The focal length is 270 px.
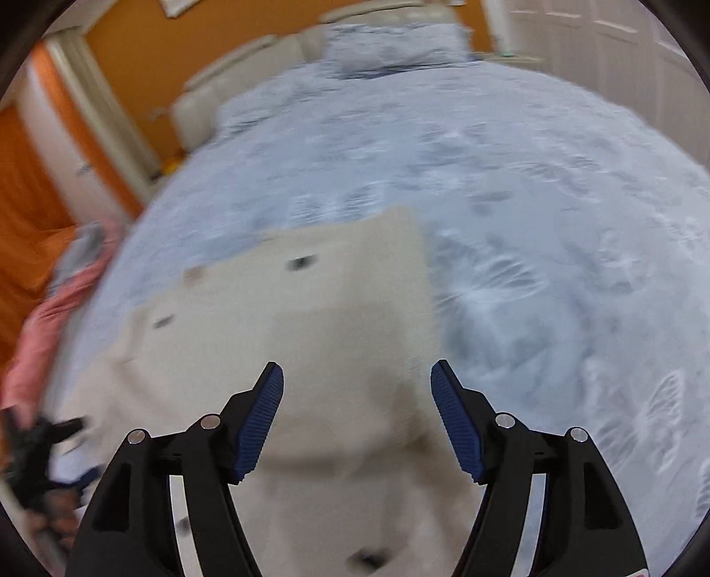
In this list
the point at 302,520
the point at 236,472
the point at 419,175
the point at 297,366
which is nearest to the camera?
the point at 236,472

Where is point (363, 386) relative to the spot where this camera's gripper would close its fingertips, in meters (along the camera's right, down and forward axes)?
(0.004, 0.025, 0.056)

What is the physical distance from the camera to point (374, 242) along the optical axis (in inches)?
10.81

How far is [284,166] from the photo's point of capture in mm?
529

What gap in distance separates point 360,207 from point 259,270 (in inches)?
5.85

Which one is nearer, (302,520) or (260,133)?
(302,520)

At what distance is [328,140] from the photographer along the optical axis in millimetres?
547

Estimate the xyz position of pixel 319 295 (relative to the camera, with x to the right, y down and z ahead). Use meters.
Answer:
(-0.035, -0.002, 0.254)

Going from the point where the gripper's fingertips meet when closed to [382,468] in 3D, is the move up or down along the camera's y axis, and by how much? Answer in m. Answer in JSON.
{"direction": "down", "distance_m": 0.071}

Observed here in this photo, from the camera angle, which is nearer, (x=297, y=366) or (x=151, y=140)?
(x=297, y=366)

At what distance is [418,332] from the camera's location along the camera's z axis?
7.84 inches

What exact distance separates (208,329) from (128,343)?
23.4 centimetres

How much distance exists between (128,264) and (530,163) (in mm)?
967

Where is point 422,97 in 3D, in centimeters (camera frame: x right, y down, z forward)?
(17.8, -54.4, 58.7)

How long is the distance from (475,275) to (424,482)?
0.549 feet

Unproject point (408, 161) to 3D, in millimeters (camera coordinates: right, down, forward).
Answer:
(79, -206, 374)

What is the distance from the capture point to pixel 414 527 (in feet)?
0.388

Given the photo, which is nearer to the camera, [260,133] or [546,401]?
[546,401]

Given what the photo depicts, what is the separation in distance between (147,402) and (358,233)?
329 mm

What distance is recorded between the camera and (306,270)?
28.4 cm

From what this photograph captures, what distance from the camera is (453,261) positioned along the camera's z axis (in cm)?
23.8

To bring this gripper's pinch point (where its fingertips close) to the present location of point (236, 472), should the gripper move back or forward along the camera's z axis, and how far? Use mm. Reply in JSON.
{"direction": "back", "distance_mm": 69}

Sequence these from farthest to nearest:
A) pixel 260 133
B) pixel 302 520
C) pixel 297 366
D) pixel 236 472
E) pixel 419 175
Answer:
pixel 260 133
pixel 419 175
pixel 297 366
pixel 302 520
pixel 236 472

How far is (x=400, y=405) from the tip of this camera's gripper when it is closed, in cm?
6.0

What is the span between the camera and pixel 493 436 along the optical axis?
0.069m

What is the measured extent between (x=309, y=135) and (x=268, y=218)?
371 millimetres

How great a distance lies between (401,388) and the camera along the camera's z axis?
0.578ft
